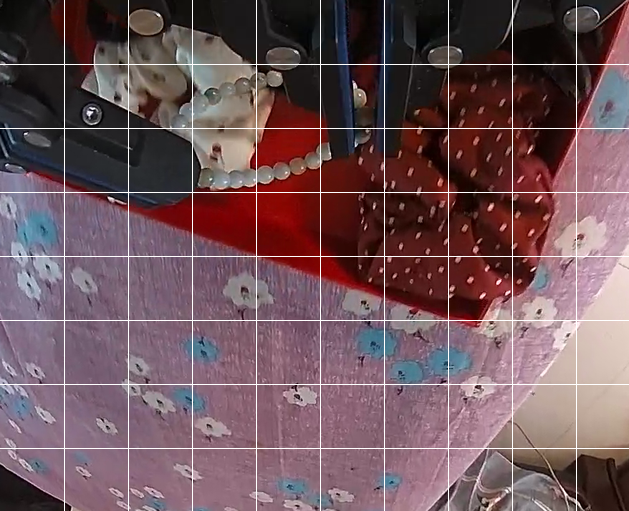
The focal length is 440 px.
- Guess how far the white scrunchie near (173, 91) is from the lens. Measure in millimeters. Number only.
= 166
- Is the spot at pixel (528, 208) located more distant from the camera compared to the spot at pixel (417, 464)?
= no
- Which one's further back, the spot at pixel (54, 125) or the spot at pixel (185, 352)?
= spot at pixel (185, 352)
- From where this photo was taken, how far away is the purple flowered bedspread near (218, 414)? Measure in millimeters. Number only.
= 294
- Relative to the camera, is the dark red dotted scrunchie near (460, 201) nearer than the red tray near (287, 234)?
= yes
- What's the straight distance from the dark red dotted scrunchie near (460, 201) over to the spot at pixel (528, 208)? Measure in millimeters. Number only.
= 24
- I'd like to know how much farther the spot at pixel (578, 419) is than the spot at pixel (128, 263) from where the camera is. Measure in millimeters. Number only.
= 969
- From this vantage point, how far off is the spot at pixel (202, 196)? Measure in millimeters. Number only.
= 202
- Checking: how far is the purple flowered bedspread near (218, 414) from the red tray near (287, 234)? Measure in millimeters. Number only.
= 166
